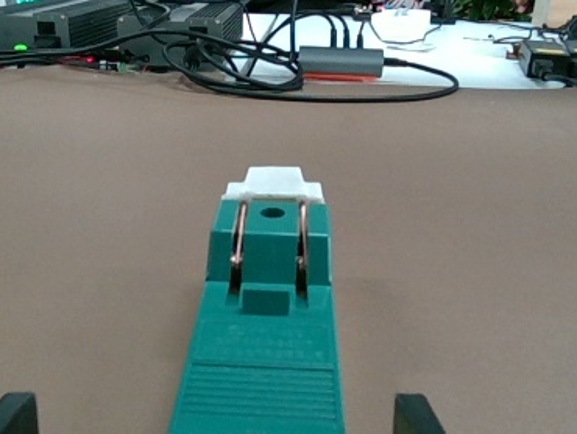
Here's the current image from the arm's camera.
Range to pixel x=200, y=209?
Answer:
About 33.2 cm
Camera-wise, pixel x=293, y=428 or pixel x=470, y=230, which is closer?
Answer:
Pixel x=293, y=428
Which one is farther, camera-wise: pixel x=303, y=294 or pixel x=184, y=63?
Answer:
Pixel x=184, y=63
Say the depth of pixel x=426, y=156.
Answer:
About 42.4 cm
Along the viewing direction, how far away is pixel x=568, y=7?
Answer:
About 113.6 cm
Taking depth into account, what's the distance between pixel x=426, y=156 and pixel x=184, y=63?
Answer:
About 31.5 cm
